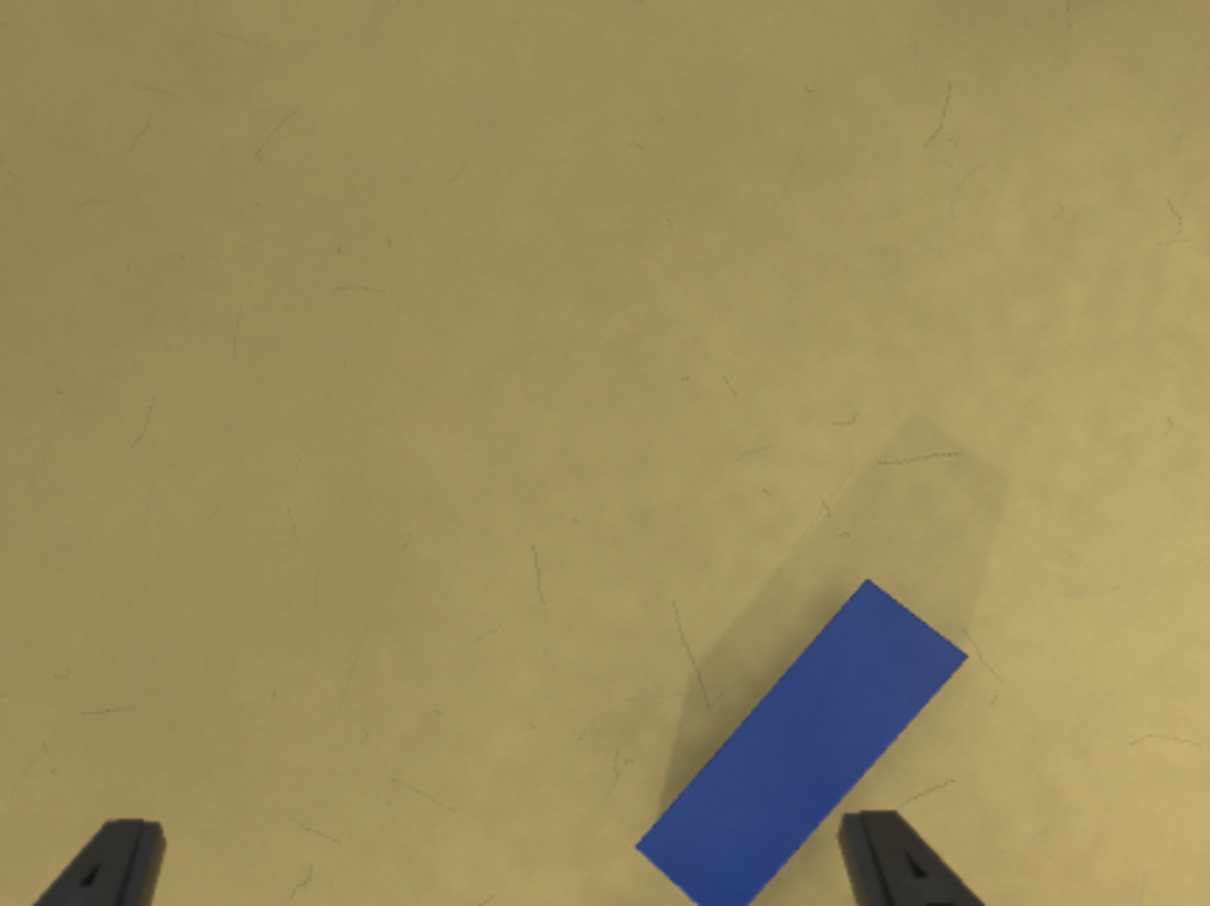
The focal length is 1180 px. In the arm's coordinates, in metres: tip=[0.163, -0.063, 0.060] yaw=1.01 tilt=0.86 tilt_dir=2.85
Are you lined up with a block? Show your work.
Block: pixel (800, 752)
Spot straight below the gripper: (635, 787)
Error right in the picture ≈ 0.031 m
Error up in the picture ≈ 0.007 m
Picture right, in the arm's axes = (cos(yaw), sin(yaw)) = (cos(1.01), sin(1.01)) = (0.532, 0.847)
Picture up, in the arm's axes = (-sin(yaw), cos(yaw)) = (-0.847, 0.532)
Move = error right × picture right + error up × picture up = 0.031 × (0.532, 0.847) + 0.007 × (-0.847, 0.532) = (0.011, 0.030) m
Goal = tip + move = (0.163, -0.063) + (0.011, 0.030) = (0.174, -0.033) m
Length of the move = √(0.011² + 0.030²) = 0.032 m
Lined up (within 0.02 m)? 0.032 ≥ 0.02, so no
